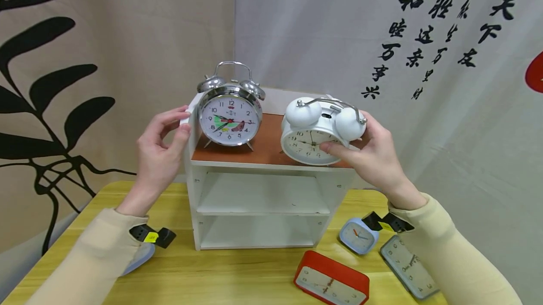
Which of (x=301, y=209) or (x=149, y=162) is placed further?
(x=301, y=209)

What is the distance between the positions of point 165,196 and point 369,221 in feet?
1.926

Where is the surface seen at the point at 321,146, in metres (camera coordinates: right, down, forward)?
(0.070, -0.010, 0.284)

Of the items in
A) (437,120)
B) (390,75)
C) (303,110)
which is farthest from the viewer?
(437,120)

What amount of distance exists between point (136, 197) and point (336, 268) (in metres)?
0.401

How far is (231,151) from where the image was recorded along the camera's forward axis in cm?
37.9

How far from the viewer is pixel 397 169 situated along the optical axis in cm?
26.9

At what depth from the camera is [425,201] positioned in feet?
0.883

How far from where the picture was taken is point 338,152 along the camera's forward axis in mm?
282

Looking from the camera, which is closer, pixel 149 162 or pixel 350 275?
pixel 149 162

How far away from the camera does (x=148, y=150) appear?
287 millimetres

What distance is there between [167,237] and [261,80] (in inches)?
17.19

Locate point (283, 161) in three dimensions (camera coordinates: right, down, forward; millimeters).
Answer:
(22, 19, 383)

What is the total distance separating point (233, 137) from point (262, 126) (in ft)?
0.393

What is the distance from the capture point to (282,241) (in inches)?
22.03

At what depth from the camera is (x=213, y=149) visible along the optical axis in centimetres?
37.2

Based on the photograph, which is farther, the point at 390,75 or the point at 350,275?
the point at 390,75

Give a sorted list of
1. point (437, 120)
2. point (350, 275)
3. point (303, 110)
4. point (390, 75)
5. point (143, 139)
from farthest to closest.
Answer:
point (437, 120) → point (390, 75) → point (350, 275) → point (143, 139) → point (303, 110)

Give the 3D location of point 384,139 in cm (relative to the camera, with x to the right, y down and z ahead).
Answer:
(15.1, -2.0, 27.1)

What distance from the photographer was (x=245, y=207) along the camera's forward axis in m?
0.458

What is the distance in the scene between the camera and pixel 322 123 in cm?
27.4

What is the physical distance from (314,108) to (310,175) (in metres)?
0.353

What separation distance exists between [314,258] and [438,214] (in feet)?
0.921
